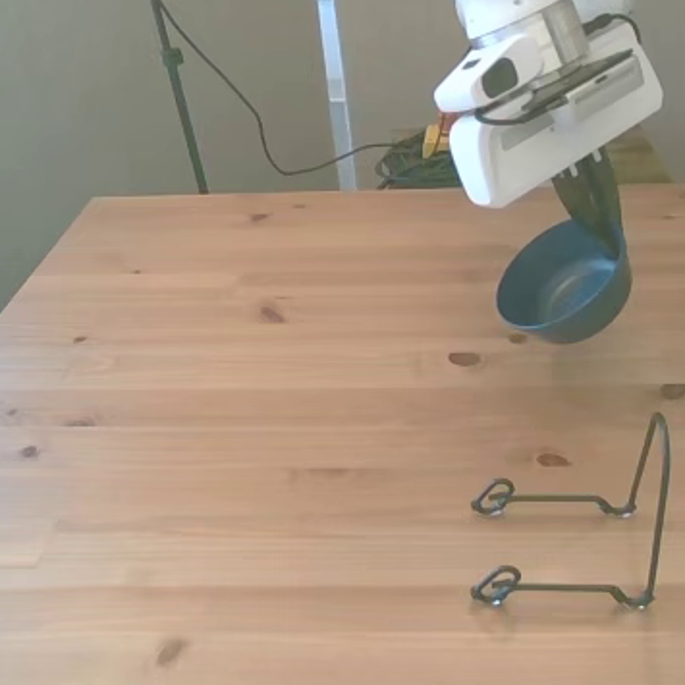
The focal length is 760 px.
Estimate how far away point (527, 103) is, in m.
0.593
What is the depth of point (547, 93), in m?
0.597
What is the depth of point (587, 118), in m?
0.624
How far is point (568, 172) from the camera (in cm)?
62.7
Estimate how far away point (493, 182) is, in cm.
58.6
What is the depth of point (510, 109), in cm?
58.2
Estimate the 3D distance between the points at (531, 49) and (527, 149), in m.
0.078
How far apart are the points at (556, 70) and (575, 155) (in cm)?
7.3
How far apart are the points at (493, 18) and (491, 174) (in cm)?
11.8
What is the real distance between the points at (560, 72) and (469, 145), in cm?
9.6
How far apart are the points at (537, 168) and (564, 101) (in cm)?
6.2
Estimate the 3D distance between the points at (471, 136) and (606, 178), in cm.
14.1
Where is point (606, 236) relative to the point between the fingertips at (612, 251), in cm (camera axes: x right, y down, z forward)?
-0.9, -1.3, -1.7
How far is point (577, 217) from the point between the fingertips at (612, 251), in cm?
4.6
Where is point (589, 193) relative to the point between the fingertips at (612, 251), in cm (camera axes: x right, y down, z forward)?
-2.6, -4.9, -2.8
